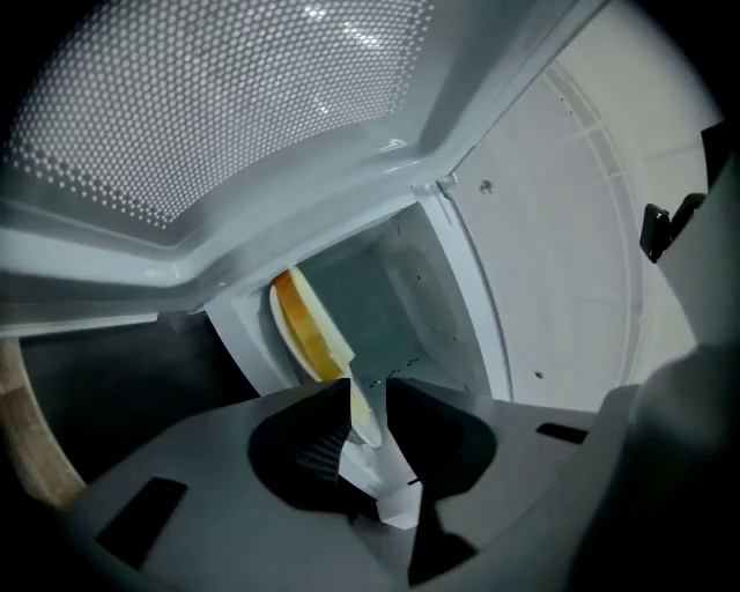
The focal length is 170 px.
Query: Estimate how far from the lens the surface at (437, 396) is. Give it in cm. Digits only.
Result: 6.7
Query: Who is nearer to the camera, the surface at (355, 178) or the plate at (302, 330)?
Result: surface at (355, 178)
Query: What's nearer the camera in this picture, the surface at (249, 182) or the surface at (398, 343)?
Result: surface at (249, 182)
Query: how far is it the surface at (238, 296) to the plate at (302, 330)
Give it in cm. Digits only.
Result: 6.2
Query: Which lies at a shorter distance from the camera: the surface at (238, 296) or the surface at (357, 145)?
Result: surface at (357, 145)
